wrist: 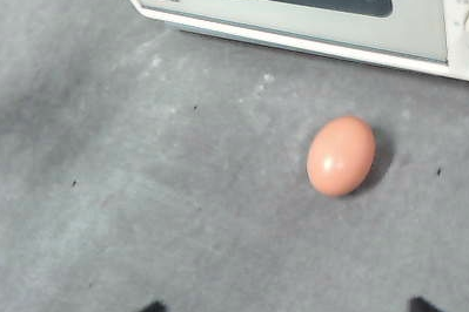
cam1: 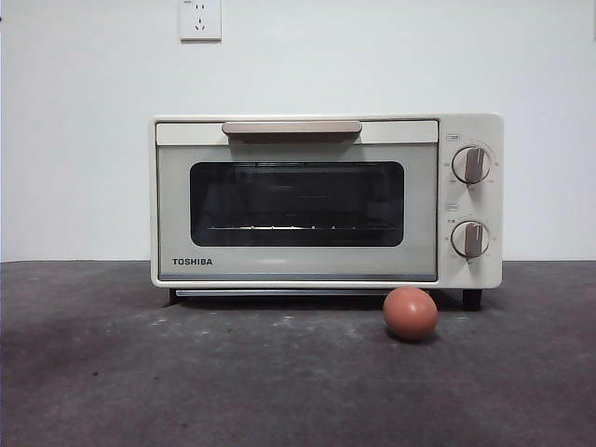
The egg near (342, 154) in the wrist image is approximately 44 mm in width.
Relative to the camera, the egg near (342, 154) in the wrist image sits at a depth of 344 mm.
